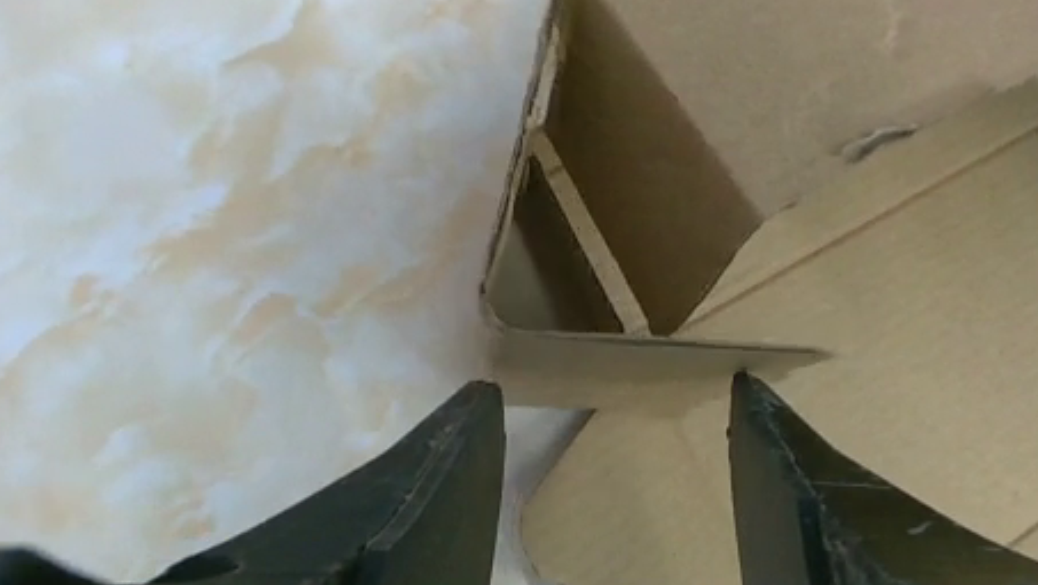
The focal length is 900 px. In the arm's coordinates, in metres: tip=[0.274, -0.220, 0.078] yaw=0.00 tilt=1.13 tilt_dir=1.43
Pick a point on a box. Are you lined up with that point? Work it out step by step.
Box: pixel (842, 152)
Going straight down, the gripper lands at: (541, 429)
Gap right in the picture: about 0.020 m
Gap up in the picture: about 0.029 m
Picture right, in the arm's axes = (cos(yaw), sin(yaw)) = (cos(0.00), sin(0.00)) = (1.000, 0.000)
Picture up, in the arm's axes = (-sin(yaw), cos(yaw)) = (0.000, 1.000)
Move = gap right * picture right + gap up * picture up = 0.020 * (1.000, 0.000) + 0.029 * (0.000, 1.000) = (0.020, 0.029) m
New position = tip + move = (0.274, -0.220) + (0.020, 0.029) = (0.294, -0.191) m
Length of the move = sqrt(0.020^2 + 0.029^2) = 0.035 m
Lined up (within 0.02 m)? 0.035 >= 0.02, so no
